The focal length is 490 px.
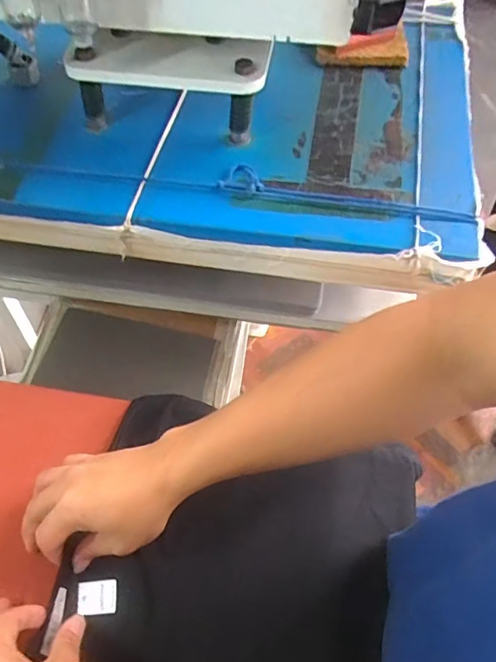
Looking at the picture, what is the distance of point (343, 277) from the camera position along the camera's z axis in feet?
1.611

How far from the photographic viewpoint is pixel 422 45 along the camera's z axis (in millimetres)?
652

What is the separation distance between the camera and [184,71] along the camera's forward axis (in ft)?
1.552

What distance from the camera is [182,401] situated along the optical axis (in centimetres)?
48.9

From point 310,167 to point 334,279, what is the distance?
112mm

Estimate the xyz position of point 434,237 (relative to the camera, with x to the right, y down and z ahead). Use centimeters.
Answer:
(15.7, -7.5, 46.5)

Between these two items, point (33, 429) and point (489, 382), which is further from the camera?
point (33, 429)

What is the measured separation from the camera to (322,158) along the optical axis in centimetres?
52.4

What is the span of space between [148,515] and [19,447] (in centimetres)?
19.8

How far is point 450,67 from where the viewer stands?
63.6cm

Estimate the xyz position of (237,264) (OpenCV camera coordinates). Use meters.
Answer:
(-0.013, -0.061, 0.493)

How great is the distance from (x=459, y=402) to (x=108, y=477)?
24.3 cm

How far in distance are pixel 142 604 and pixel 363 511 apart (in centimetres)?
21.1

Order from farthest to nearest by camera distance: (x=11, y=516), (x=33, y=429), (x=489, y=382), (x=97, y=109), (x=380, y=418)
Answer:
(x=97, y=109) > (x=33, y=429) > (x=11, y=516) > (x=380, y=418) > (x=489, y=382)

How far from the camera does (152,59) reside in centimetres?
47.5

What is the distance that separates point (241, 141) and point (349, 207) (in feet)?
0.437

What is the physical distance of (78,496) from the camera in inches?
13.00

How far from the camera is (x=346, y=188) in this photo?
49.9 cm

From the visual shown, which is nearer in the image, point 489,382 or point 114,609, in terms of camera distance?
point 489,382

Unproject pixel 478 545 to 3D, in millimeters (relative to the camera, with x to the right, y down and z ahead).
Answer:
(125, 120, 273)

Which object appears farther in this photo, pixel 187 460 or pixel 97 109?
pixel 97 109

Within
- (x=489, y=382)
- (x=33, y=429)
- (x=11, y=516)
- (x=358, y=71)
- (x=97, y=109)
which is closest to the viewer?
(x=489, y=382)

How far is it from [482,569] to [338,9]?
415mm
